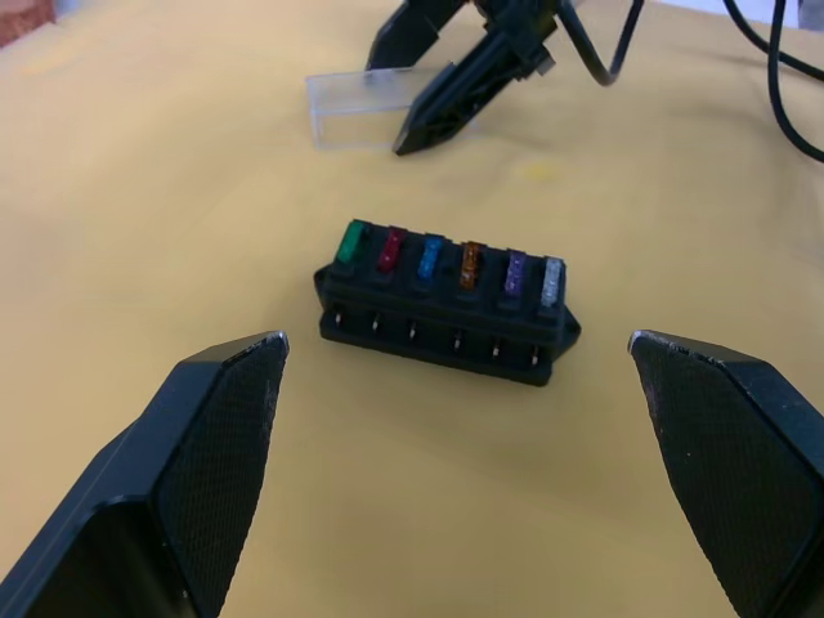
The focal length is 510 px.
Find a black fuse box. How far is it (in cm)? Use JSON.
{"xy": [477, 308], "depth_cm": 17.8}
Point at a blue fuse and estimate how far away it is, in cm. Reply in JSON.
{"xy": [433, 243], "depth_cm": 19.2}
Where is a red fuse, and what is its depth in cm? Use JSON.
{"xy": [388, 260], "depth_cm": 18.7}
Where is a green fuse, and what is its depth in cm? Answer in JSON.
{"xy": [353, 234], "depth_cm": 19.6}
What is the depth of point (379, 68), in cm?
31.4
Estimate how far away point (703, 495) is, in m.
0.077
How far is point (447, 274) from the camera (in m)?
0.186
